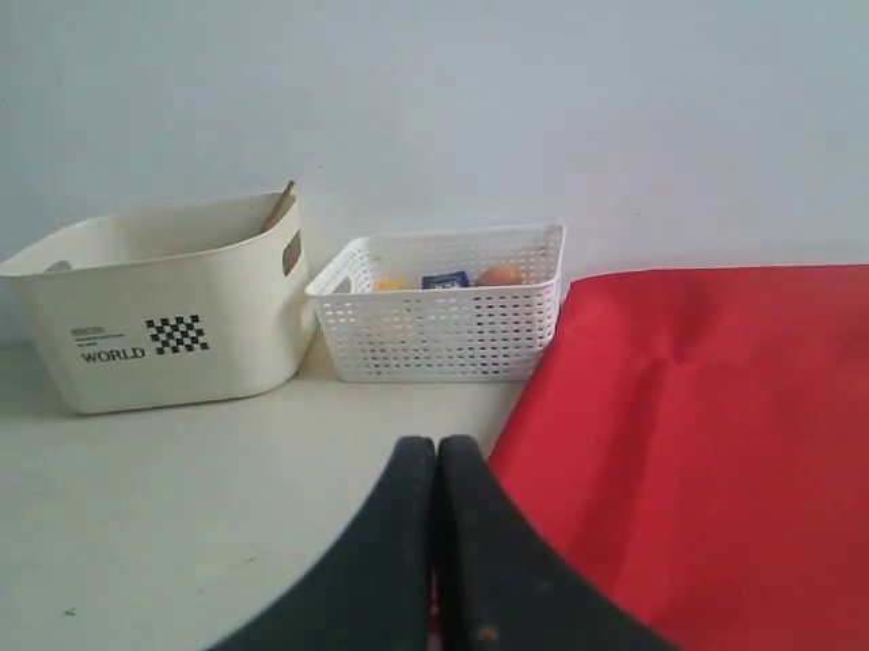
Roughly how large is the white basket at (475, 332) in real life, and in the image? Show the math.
Real span ~ 20.2 cm
Edge pixels: (316, 308), (559, 302)
Span in the image = sqrt((559 - 316)**2 + (308 - 302)**2) = 243 px
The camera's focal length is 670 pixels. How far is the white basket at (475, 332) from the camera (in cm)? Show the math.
Distance from the camera = focal length * real span / span in the image = 670 * 20.2 / 243 = 55.7 cm
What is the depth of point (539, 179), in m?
0.648
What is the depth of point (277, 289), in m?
0.581
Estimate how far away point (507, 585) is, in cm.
7.2
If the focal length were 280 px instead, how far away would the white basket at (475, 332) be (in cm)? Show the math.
Distance from the camera = focal length * real span / span in the image = 280 * 20.2 / 243 = 23.3 cm
